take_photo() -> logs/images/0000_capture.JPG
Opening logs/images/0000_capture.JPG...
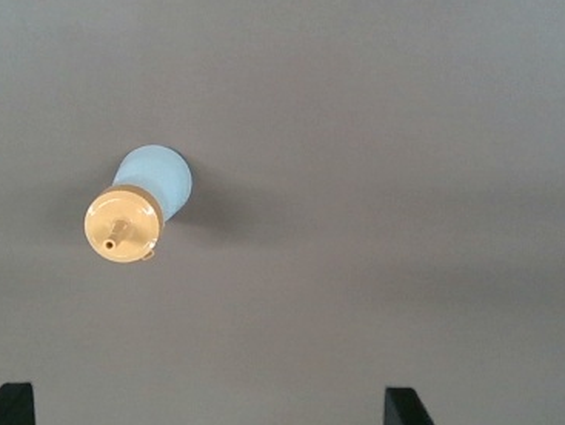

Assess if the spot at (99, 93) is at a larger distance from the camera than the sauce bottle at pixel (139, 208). yes
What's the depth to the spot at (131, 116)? ~54.7 cm
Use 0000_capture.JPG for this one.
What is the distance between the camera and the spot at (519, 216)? ~57.7 cm
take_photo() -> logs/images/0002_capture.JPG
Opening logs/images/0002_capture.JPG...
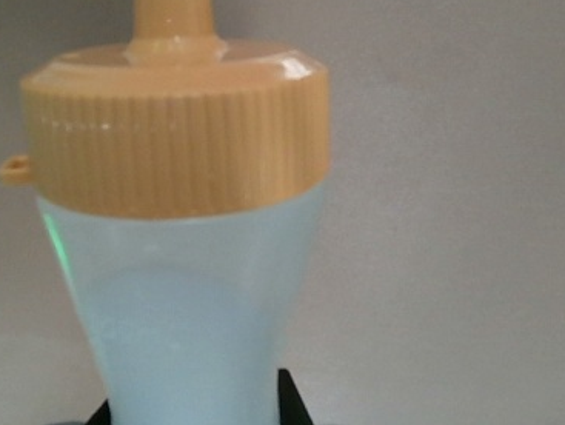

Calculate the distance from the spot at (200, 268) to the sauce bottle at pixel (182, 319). ~1.2 cm
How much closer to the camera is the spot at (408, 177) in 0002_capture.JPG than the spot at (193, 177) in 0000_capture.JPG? 24.3 cm
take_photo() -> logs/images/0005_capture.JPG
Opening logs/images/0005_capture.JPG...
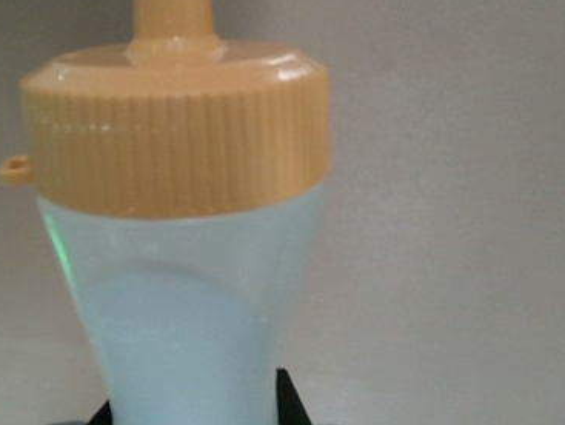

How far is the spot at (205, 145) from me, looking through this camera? ~8.1 cm
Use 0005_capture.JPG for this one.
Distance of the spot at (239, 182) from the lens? ~8.3 cm
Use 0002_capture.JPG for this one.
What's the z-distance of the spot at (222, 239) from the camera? ~8.7 cm
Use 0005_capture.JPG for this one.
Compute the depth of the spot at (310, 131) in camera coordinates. ~25.9 cm
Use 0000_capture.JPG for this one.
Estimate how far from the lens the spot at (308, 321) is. ~60.3 cm
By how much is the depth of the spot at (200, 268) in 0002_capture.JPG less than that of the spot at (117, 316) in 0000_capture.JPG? 50.9 cm
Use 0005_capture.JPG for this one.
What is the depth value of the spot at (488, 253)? ~35.7 cm
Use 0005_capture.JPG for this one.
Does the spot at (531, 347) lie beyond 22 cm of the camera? yes
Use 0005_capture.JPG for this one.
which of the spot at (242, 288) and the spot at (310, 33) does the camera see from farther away the spot at (310, 33)
